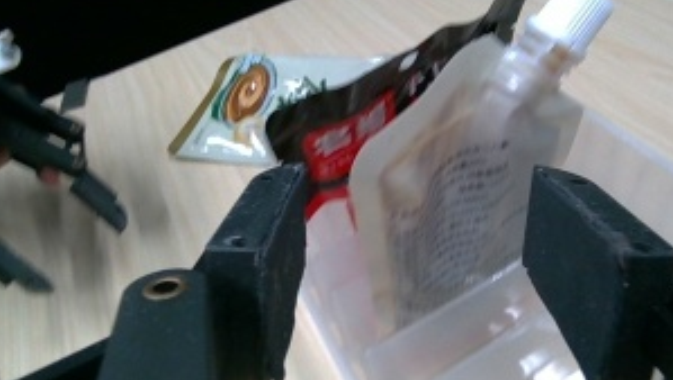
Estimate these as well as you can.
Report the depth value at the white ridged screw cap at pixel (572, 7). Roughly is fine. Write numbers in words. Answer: Five inches.
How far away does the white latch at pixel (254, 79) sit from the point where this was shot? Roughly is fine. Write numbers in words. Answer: Not found.
